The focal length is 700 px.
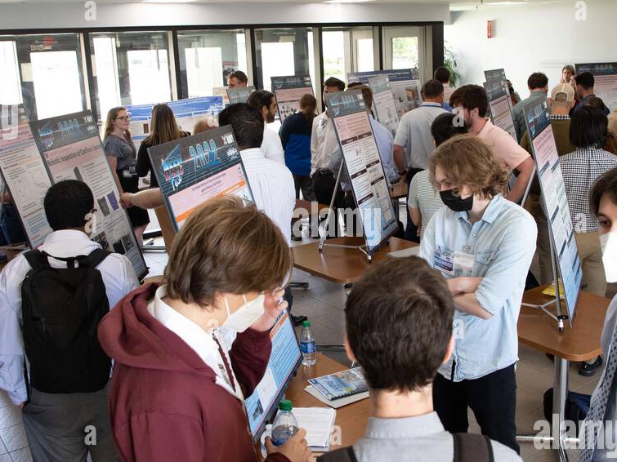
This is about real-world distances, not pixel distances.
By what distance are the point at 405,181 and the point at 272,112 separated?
1.63 m

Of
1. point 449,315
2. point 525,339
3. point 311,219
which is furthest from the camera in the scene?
point 311,219

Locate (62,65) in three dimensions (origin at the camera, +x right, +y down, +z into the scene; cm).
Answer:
(-391, -263, 1148)

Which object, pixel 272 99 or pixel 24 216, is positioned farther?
pixel 272 99

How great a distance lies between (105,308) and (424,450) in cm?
175

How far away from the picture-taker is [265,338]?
214 centimetres

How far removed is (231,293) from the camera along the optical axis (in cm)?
162

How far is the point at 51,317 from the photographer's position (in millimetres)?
2536

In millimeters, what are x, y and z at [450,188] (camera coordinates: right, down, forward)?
(569, -170, 2788)

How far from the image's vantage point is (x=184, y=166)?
9.17 feet

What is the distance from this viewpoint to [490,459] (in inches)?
45.7

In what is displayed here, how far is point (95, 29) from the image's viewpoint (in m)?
11.4

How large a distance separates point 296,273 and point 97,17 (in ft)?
20.7

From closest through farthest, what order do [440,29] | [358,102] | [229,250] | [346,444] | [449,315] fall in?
[449,315]
[229,250]
[346,444]
[358,102]
[440,29]

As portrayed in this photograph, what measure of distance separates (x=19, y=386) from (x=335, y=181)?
3.33m

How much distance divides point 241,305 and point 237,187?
4.94ft

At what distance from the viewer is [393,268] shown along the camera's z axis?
1.36 meters

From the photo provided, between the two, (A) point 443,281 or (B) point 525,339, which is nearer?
(A) point 443,281

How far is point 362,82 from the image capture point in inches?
407

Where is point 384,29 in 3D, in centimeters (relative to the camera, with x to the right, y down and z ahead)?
(161, -422, 1489)

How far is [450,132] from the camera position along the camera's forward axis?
4944 millimetres

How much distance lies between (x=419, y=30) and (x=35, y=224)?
502 inches
